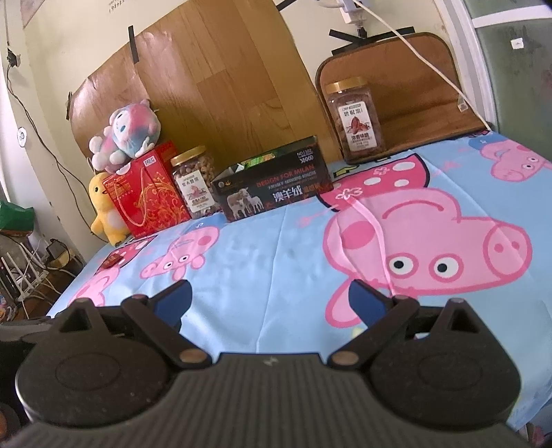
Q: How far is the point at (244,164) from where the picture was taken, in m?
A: 0.534
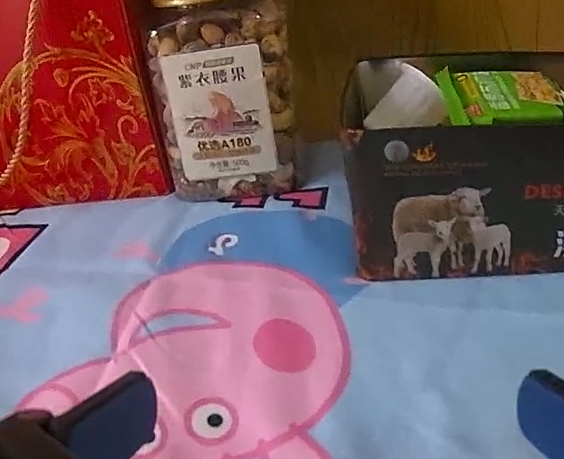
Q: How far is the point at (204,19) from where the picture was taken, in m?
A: 0.336
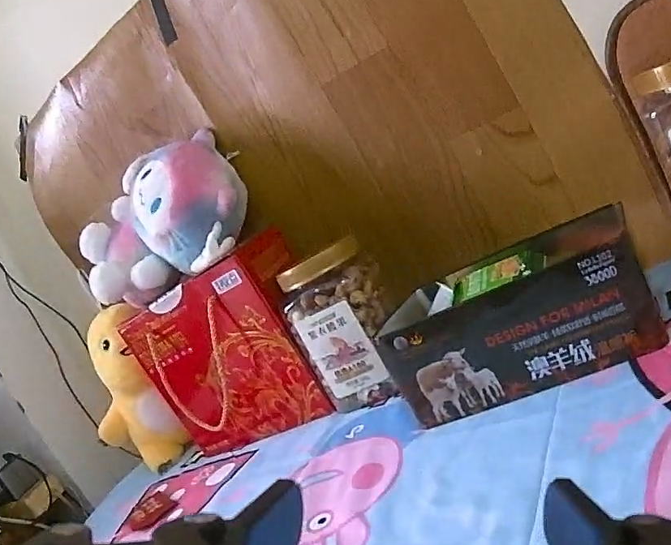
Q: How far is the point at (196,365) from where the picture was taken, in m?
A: 0.661
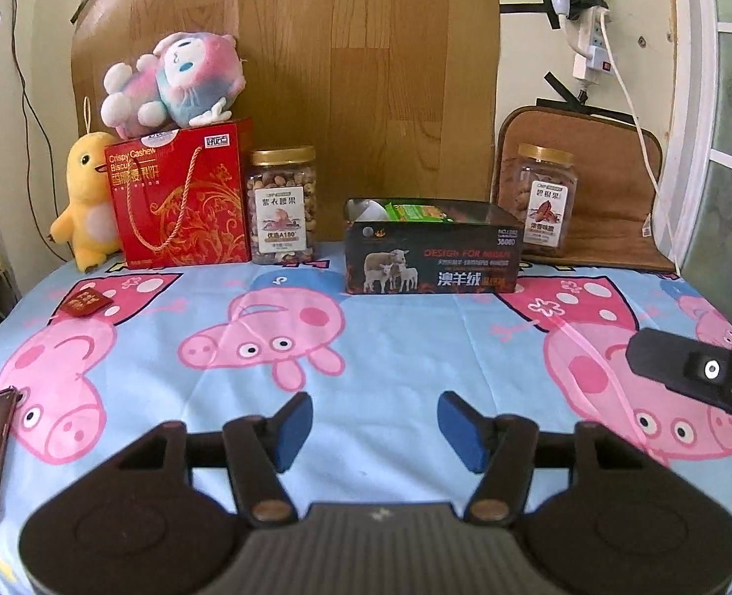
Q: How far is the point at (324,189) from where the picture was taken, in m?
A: 0.587
